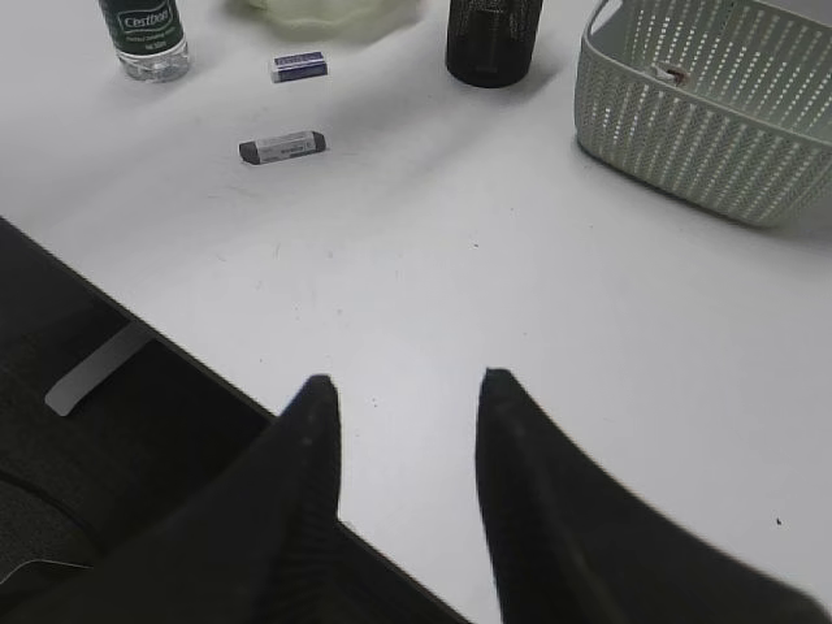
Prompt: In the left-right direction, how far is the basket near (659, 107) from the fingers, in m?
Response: 0.172 right

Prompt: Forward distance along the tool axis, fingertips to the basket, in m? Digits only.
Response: 0.338

